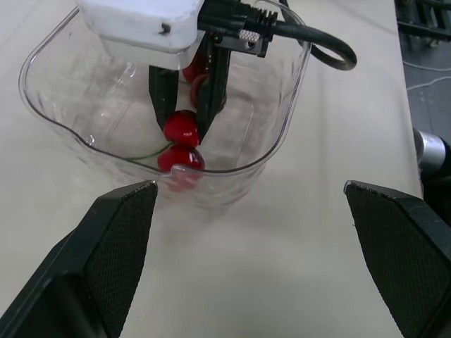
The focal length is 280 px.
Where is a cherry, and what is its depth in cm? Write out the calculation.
Location: (180, 127)
Edge pixels: (181, 110), (181, 144)
Apparent span = 144 - 110 = 34 px
Actual span ≈ 2.6 cm
Distance = focal length * actual span / apparent span = 280 * 2.6 / 34 = 21.4 cm
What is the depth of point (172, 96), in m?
0.21
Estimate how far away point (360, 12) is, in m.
0.34
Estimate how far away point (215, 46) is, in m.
0.16
